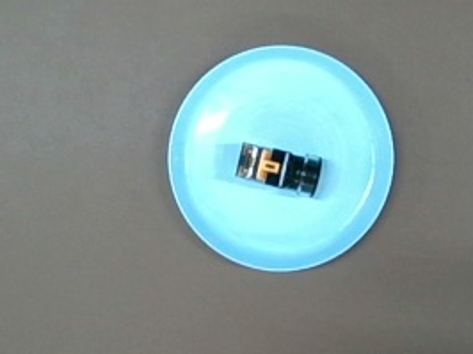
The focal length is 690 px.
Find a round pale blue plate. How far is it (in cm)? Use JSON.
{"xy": [287, 98], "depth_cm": 57.9}
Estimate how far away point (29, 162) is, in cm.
59.0
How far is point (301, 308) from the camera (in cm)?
59.1
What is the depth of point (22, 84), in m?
0.587
